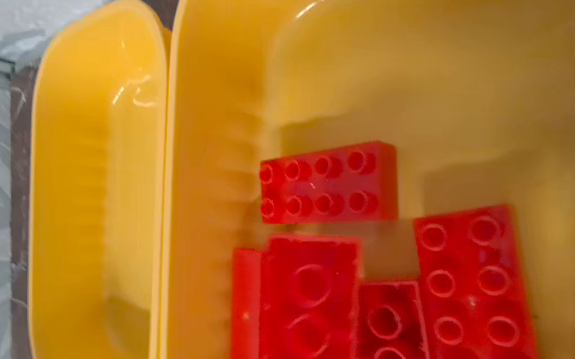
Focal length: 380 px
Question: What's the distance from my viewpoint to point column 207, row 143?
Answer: The depth is 7.6 inches.

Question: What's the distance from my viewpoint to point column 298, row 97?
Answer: The depth is 8.4 inches.

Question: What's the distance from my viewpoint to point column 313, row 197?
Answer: The depth is 7.4 inches.

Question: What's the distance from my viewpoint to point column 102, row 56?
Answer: The depth is 10.5 inches.

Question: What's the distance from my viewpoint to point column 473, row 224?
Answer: The depth is 5.9 inches.

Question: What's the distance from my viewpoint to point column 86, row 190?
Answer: The depth is 11.7 inches.

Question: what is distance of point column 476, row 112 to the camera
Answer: About 6.6 inches.

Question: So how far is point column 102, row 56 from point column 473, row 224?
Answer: Straight line: 9.9 inches.

